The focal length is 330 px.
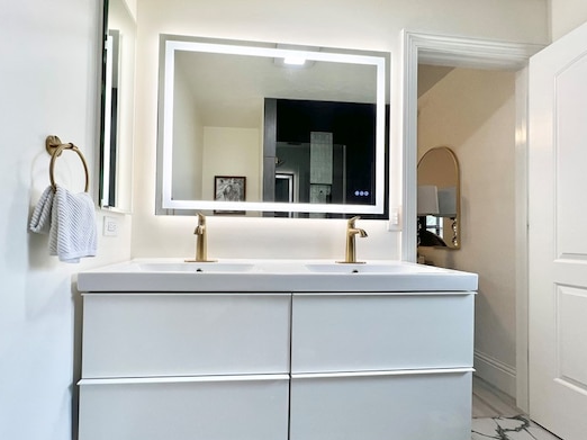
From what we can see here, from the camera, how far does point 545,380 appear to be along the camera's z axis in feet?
5.57

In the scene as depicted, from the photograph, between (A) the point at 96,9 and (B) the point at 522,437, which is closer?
(A) the point at 96,9

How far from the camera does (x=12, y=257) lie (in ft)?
2.41

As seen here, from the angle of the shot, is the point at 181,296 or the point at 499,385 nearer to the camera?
the point at 181,296

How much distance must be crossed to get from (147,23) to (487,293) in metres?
2.54

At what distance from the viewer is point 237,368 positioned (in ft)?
3.41

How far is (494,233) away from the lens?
7.28 ft

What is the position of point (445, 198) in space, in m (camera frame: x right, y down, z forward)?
(1.16, -0.16, 2.65)

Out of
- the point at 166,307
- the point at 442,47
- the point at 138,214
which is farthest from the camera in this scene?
the point at 442,47

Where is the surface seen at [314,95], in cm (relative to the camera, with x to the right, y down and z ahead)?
(10, -63, 172)

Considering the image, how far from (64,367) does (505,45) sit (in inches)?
98.4

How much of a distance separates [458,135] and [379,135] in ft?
3.96

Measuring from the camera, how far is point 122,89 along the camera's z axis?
136 centimetres

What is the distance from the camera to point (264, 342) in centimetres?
106

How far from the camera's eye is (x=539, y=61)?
1852mm

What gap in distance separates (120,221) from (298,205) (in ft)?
2.66

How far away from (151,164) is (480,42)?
184 centimetres

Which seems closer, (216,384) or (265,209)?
(216,384)

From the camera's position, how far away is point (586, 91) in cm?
159

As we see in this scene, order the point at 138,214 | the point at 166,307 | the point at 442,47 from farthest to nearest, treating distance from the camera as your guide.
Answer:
the point at 442,47
the point at 138,214
the point at 166,307

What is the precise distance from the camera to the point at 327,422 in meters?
1.09

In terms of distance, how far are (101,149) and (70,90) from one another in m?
0.24

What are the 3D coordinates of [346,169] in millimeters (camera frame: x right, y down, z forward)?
(264, -252, 1717)
